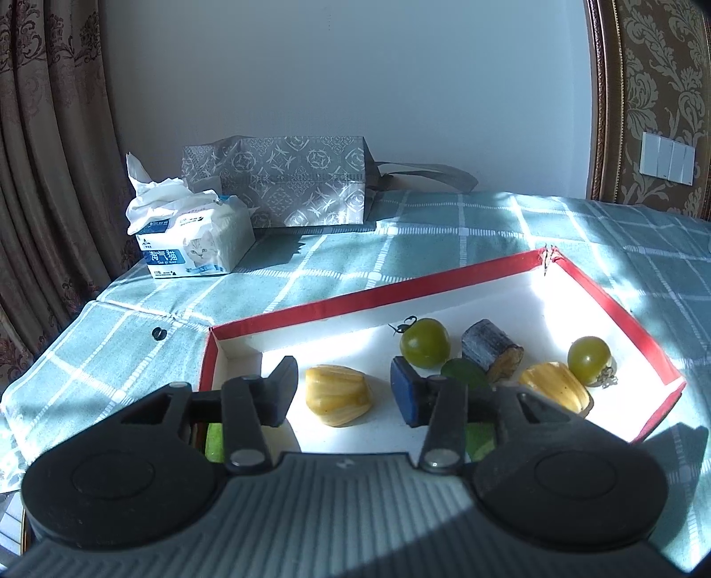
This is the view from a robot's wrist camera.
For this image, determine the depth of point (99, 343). Estimated at 29.6 centimeters.
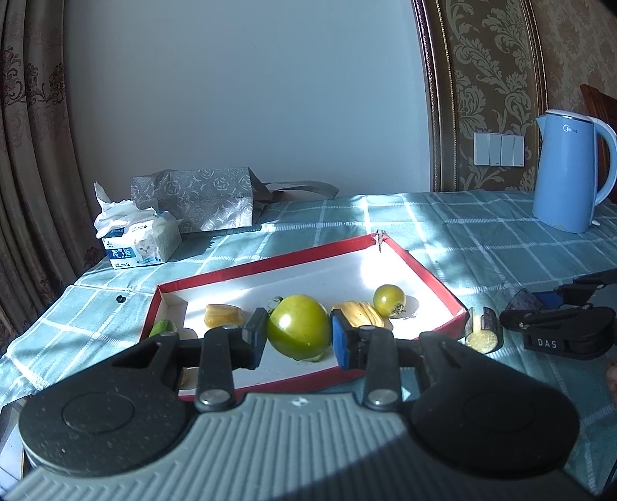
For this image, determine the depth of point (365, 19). Estimated at 58.3 centimeters.
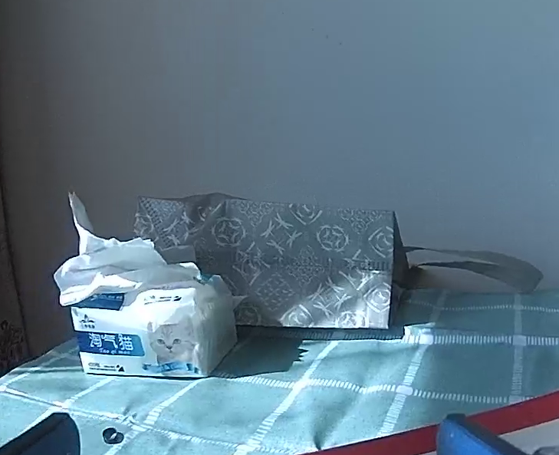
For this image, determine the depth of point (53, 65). Estimated at 102.4 centimeters.
